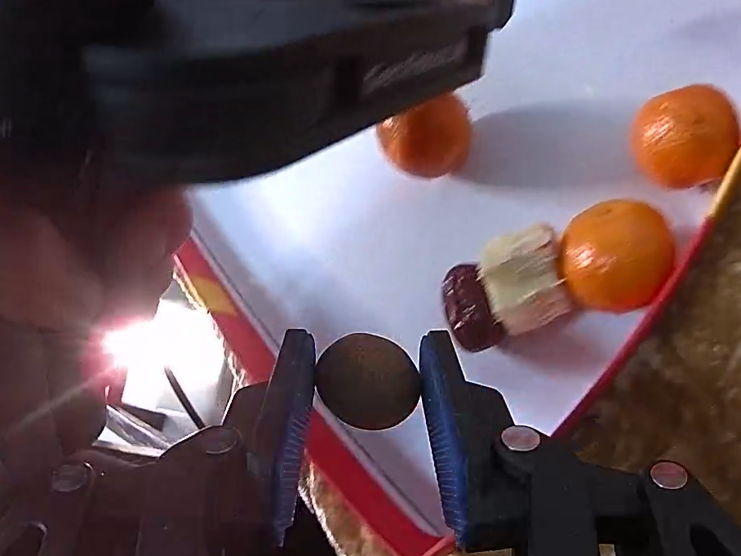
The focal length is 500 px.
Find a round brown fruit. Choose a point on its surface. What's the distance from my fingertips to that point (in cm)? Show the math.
Where the fingertips would meet: at (366, 350), depth ≈ 12.9 cm
Round brown fruit: at (369, 381), depth ≈ 10.9 cm
Ahead = object depth − fingertip depth = 10.9 − 12.9 = -2.0 cm
Right of the fingertips ≈ 0.1 cm
Down from the fingertips ≈ 0.2 cm
Distance = √(ahead² + right² + down²) = √((-2.0)² + 0.1² + 0.2²) = 2.0 cm
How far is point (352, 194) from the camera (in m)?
0.210
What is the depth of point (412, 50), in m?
0.083
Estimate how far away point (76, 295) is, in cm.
9.6
